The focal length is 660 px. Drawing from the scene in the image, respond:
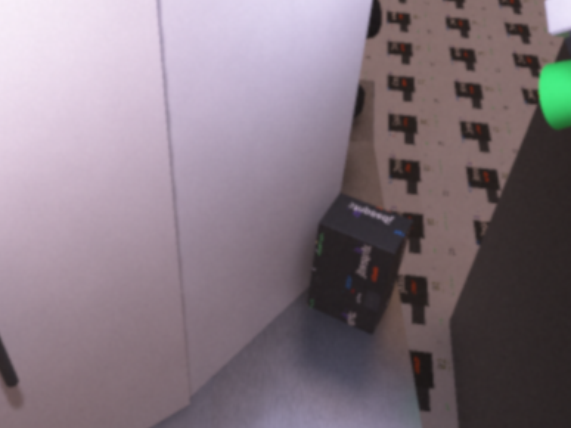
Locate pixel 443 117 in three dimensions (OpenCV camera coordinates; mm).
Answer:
(608, -372, 2589)

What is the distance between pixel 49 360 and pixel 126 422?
0.604ft

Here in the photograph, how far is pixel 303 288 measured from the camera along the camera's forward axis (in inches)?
37.03

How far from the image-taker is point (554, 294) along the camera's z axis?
1.150 meters

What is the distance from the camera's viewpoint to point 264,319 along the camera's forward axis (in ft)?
2.898

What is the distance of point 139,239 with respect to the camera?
56.7 centimetres

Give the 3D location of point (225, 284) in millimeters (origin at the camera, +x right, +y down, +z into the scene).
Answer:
(-68, 79, 737)

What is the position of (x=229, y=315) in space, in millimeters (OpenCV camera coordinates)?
(-67, 121, 787)

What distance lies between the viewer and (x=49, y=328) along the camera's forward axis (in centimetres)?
56.3

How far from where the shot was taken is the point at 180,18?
0.477 metres

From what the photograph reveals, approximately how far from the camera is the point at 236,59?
0.554 m

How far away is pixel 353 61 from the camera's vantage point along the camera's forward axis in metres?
0.722

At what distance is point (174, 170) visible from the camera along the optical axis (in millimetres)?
559

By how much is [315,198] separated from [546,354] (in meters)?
0.591
